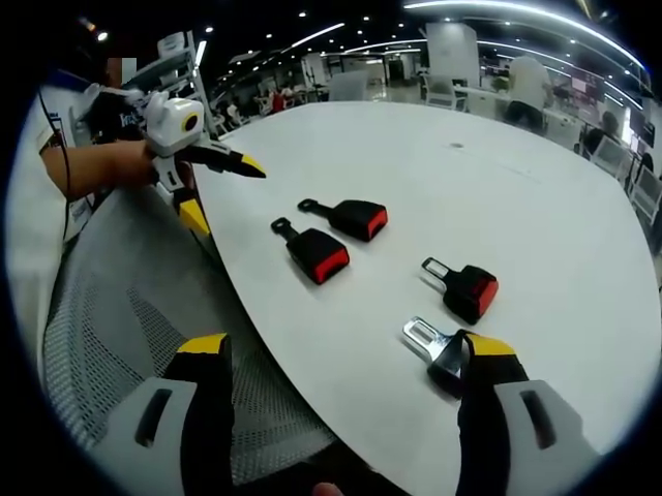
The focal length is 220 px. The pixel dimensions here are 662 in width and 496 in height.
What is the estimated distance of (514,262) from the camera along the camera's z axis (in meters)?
0.225

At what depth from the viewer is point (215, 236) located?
1.194 feet

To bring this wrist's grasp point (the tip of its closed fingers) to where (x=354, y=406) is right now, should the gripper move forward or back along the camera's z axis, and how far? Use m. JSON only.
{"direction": "forward", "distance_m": 0.025}

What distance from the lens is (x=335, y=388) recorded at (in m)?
0.166

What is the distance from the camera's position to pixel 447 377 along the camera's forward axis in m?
0.146

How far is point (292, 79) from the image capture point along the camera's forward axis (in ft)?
11.786

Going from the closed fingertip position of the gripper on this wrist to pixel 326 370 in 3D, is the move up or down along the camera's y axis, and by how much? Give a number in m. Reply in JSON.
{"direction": "down", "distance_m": 0.049}

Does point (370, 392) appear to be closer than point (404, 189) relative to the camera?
Yes

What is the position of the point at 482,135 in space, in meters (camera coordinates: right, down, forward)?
(0.544, -0.426, 0.607)

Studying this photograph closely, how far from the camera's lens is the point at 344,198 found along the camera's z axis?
383 millimetres

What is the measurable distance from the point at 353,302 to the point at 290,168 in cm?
40.9

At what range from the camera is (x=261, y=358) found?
19.6cm

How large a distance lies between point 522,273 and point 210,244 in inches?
19.91

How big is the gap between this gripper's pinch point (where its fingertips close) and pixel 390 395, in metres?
0.080

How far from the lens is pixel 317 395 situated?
0.162 metres

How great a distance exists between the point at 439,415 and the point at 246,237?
359mm

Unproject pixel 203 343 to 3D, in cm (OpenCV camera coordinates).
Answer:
(-6.3, 4.4, 8.2)

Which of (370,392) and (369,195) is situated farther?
(369,195)

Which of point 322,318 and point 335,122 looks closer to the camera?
point 322,318

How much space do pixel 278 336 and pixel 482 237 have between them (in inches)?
11.77

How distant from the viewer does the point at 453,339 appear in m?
0.168

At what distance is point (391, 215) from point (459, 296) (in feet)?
0.585

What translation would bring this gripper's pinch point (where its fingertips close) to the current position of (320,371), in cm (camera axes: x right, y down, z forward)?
(-2.0, 5.1, 5.4)

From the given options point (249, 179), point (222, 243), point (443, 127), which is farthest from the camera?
point (443, 127)

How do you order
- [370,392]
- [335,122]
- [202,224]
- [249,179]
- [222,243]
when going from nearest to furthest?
[370,392], [202,224], [222,243], [249,179], [335,122]

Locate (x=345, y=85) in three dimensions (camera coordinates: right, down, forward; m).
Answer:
(0.063, -1.175, 1.249)

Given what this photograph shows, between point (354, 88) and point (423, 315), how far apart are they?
1533 millimetres
